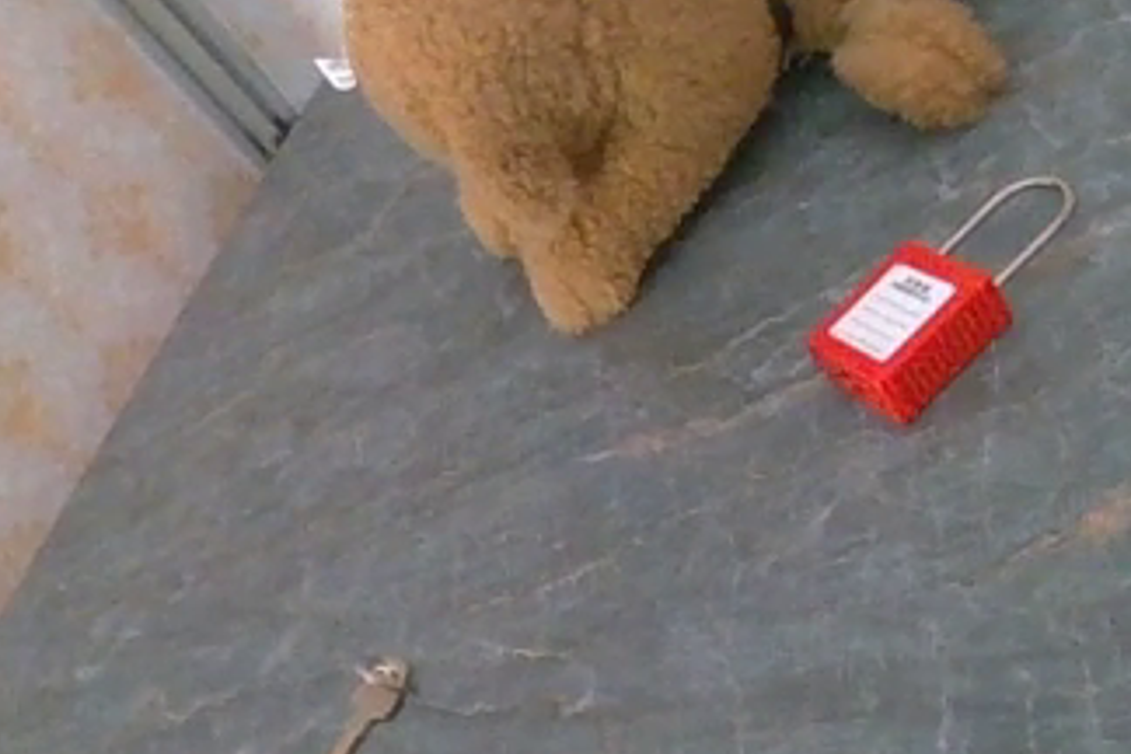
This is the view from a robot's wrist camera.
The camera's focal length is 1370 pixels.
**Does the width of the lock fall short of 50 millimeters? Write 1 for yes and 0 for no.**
1

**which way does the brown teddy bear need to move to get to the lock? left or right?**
right

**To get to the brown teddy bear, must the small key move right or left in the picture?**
right

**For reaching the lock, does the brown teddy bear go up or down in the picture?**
down

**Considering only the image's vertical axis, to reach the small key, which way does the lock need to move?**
down

